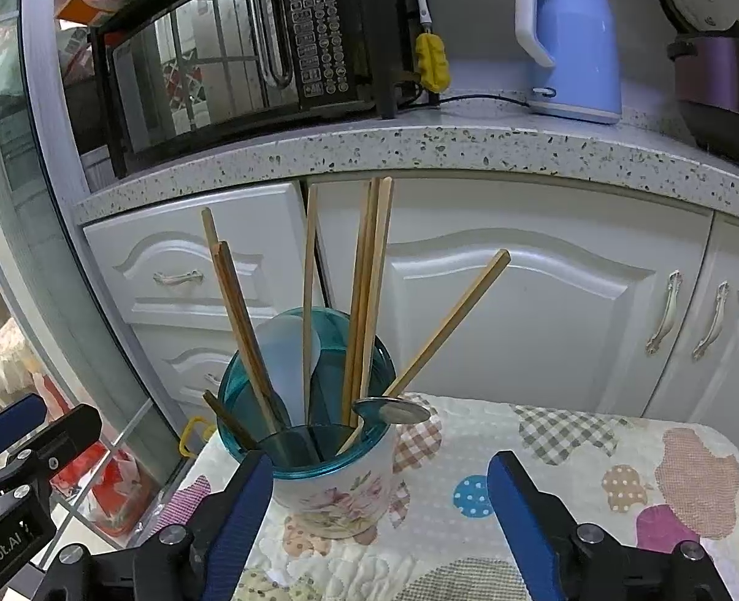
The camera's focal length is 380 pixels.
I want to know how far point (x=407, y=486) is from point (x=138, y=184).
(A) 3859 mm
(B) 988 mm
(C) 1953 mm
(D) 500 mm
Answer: D
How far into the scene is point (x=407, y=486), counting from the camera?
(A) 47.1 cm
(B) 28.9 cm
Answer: B
